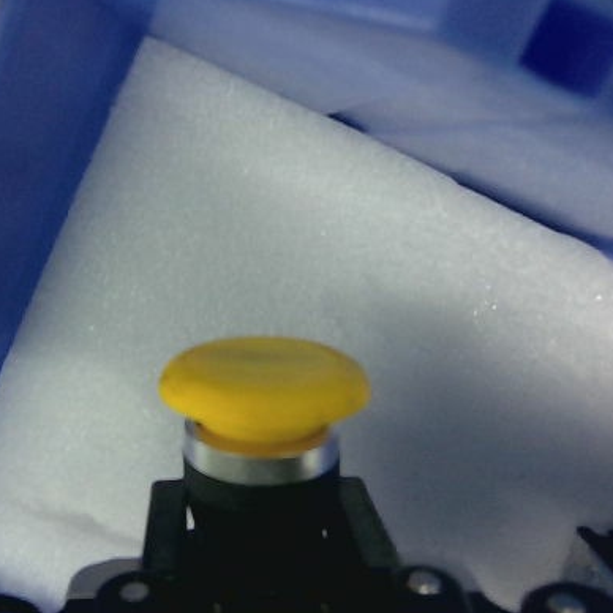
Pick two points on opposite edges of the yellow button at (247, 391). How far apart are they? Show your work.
Actual size ≈ 4.2 cm
Edges: (160, 391), (368, 391)
Size in the image = 368 - 160 = 208 px
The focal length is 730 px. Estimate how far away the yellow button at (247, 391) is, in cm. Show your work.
Distance = focal length * actual size / size in the image = 730 * 4.2 / 208 = 14.7 cm
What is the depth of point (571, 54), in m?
0.095
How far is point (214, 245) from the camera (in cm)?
21.7
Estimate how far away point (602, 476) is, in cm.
22.4
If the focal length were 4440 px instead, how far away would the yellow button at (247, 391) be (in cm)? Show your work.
Distance = focal length * actual size / size in the image = 4440 * 4.2 / 208 = 89.7 cm
